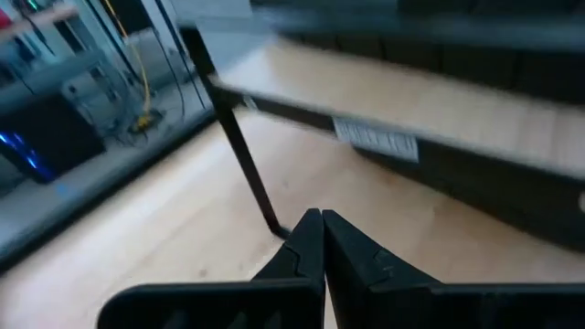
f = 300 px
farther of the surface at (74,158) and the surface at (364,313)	The surface at (74,158).
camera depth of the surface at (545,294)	0.035 meters.
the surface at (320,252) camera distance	0.071 meters.
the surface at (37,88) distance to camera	1.809 meters.
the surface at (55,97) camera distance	1.808 meters.
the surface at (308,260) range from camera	0.066 meters.
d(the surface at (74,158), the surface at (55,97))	0.403 meters.
